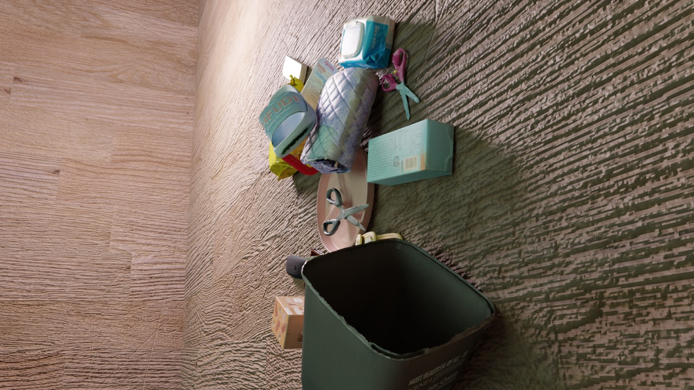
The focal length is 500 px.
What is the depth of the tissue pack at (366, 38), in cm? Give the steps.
Edge pixels: (340, 42), (393, 42)
Real span ≈ 9.8 cm
Span in the image = 393 − 340 = 53 px
Depth = focal length × real span / span in the image = 500 × 9.8 / 53 = 92.5 cm
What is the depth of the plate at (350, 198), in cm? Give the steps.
Edge pixels: (362, 149), (328, 251)
Real span ≈ 21.4 cm
Span in the image = √((362 − 328)² + (251 − 149)²) = 108 px
Depth = focal length × real span / span in the image = 500 × 21.4 / 108 = 99.1 cm
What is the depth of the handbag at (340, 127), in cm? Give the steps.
Edge pixels: (357, 67), (323, 173)
Real span ≈ 21.1 cm
Span in the image = √((357 − 323)² + (173 − 67)²) = 111 px
Depth = focal length × real span / span in the image = 500 × 21.1 / 111 = 95.0 cm
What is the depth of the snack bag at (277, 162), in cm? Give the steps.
Edge pixels: (303, 82), (277, 179)
Real span ≈ 25.4 cm
Span in the image = √((303 − 277)² + (179 − 82)²) = 100 px
Depth = focal length × real span / span in the image = 500 × 25.4 / 100 = 127.0 cm
